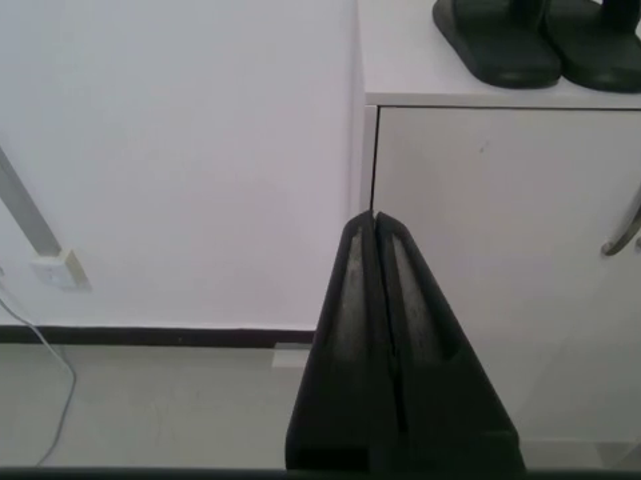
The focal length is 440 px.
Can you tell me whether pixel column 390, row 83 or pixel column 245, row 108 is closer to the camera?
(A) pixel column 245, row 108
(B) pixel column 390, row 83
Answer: B
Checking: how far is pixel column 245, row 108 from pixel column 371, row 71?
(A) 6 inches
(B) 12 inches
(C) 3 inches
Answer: B
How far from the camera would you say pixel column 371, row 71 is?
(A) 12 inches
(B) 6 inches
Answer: A
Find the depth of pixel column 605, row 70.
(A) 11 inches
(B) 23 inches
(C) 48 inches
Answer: A
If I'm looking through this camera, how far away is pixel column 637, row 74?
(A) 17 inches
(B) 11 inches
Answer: B
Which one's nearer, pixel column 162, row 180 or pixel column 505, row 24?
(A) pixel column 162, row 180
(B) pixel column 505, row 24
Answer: B
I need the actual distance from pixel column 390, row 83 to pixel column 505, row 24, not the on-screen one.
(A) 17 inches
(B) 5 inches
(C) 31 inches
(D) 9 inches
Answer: B
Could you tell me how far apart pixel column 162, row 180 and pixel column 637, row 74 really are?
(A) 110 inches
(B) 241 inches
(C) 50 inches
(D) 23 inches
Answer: D
